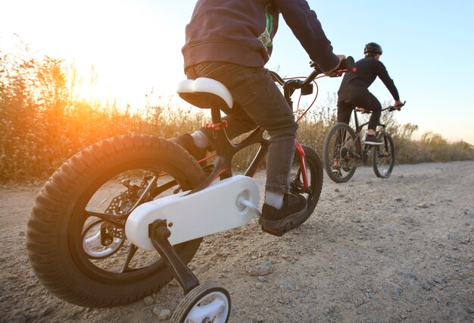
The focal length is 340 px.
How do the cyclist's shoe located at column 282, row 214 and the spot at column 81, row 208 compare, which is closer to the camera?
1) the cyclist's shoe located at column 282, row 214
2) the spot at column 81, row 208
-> 2
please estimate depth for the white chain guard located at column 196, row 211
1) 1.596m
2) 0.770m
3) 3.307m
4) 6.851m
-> 2
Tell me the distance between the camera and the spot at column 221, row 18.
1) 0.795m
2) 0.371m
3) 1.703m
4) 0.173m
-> 1
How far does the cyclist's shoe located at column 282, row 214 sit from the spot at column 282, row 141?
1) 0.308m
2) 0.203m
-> 2
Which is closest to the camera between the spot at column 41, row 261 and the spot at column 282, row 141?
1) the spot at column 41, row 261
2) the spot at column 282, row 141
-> 1
